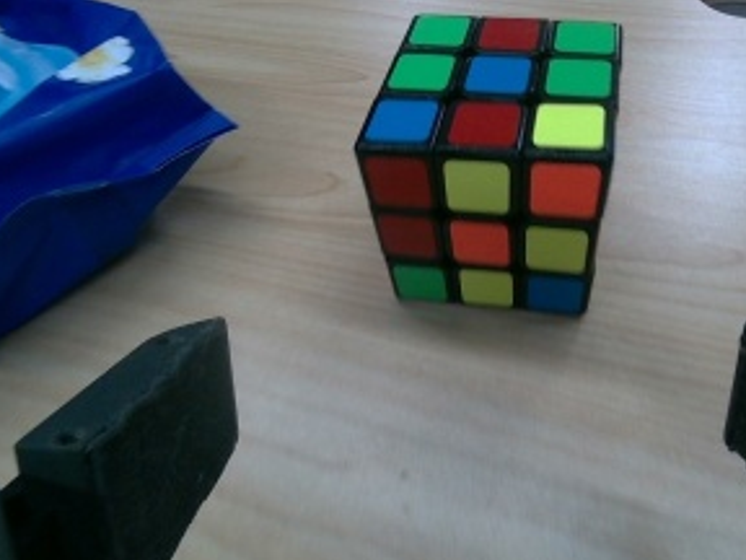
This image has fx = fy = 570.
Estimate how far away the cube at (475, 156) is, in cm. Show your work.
Actual size ≈ 5.6 cm
Opposite edges: (355, 145), (610, 170)
Size in pixels = √((610 − 355)² + (170 − 145)²) = 256 px
Distance = focal length × actual size ÷ size in pixels = 570 × 5.6 ÷ 256 = 12.5 cm
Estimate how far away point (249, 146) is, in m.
0.222
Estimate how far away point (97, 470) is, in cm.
6.0
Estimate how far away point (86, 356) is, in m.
0.170
